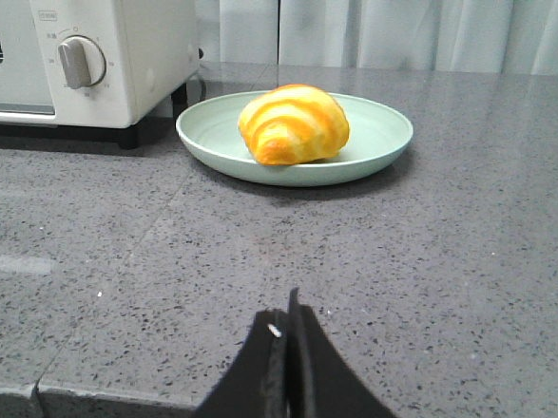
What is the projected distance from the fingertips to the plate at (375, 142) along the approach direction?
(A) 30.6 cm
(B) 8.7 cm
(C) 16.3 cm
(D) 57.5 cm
(A)
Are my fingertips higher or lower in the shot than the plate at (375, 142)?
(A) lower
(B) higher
(A)
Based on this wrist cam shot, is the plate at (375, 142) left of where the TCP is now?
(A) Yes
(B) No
(B)
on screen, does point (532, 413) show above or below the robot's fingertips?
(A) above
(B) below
(B)
